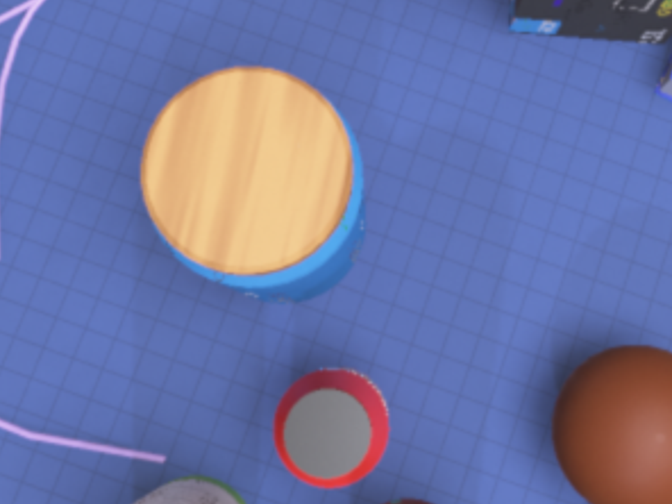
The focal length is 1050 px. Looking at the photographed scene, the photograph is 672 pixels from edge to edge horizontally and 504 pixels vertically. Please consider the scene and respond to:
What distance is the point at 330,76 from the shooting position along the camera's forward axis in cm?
48.3

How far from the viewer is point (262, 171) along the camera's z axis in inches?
12.99

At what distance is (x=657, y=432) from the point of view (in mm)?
394

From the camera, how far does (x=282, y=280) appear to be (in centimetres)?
34.6

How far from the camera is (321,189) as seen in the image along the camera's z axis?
0.329 metres
